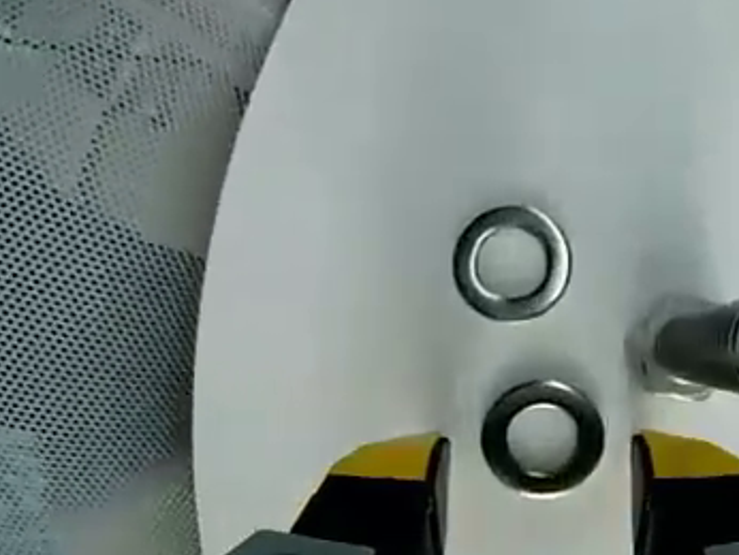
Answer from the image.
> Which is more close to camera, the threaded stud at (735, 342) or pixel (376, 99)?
threaded stud at (735, 342)
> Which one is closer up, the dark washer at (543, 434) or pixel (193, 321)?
dark washer at (543, 434)
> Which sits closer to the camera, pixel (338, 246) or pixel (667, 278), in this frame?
pixel (667, 278)
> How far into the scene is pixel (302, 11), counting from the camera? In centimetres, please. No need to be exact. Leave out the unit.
19
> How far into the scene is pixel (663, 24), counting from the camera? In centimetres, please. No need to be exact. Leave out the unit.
13
